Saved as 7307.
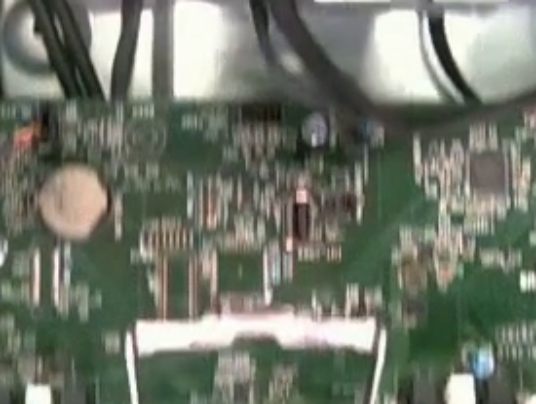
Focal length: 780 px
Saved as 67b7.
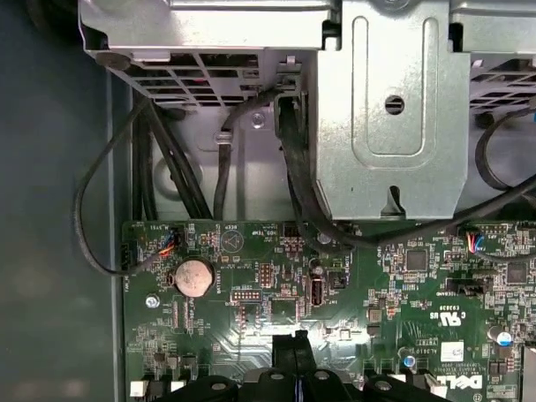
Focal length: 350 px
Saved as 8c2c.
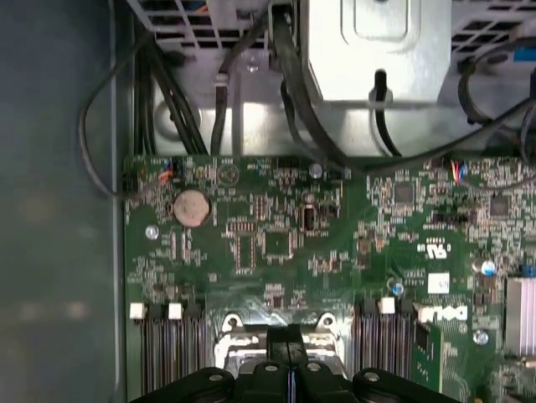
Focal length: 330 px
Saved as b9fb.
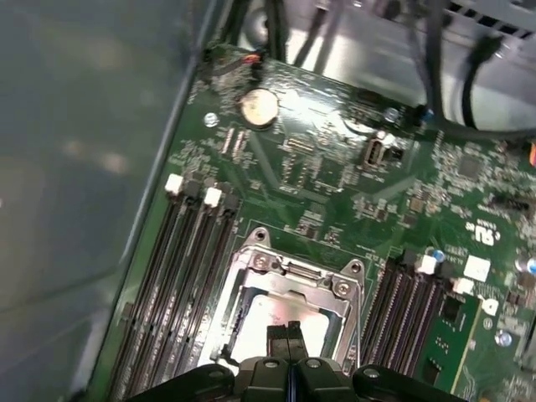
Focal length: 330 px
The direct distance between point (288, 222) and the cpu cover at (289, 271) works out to 2.7 centimetres.
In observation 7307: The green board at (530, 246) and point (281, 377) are 8.4 centimetres apart.
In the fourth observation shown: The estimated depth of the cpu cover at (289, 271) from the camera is 17.8 centimetres.
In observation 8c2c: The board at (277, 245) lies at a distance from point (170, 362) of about 9.3 centimetres.
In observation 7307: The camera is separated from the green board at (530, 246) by 23.7 centimetres.
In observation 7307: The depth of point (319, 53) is 17.5 centimetres.
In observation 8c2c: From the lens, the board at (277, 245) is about 19.4 centimetres away.
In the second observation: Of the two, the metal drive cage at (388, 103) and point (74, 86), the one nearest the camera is the metal drive cage at (388, 103).
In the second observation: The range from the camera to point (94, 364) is 16.7 centimetres.
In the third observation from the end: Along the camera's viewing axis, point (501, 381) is 19.8 centimetres out.
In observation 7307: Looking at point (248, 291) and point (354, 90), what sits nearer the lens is point (354, 90).
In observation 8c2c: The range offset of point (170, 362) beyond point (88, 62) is 3.7 centimetres.
